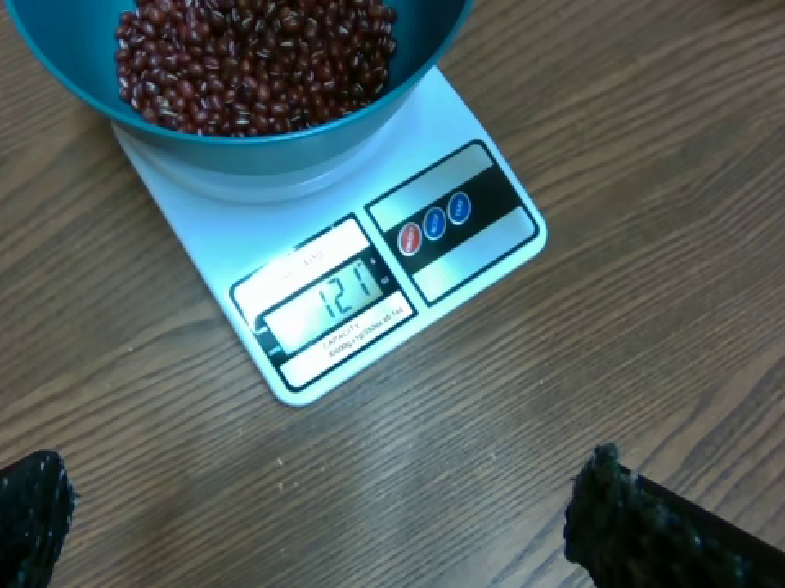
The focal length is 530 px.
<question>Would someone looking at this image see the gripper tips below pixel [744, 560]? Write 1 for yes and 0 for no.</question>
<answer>0.</answer>
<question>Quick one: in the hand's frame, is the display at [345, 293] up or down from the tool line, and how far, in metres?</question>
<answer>The TCP, moving up or down in the tool frame to center on the display at [345, 293], needs to go 0.03 metres down.</answer>
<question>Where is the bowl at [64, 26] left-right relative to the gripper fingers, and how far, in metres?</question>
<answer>0.10 metres left to line up with the bowl at [64, 26].</answer>
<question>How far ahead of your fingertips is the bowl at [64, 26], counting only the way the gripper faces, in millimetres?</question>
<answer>Still 151 millimetres.</answer>
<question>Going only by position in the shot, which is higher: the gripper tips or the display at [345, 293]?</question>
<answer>The display at [345, 293] is higher in the shot.</answer>
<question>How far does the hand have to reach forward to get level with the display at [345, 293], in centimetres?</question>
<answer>15 centimetres ahead.</answer>
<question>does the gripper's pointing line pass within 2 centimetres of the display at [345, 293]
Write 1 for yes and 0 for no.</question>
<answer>0</answer>
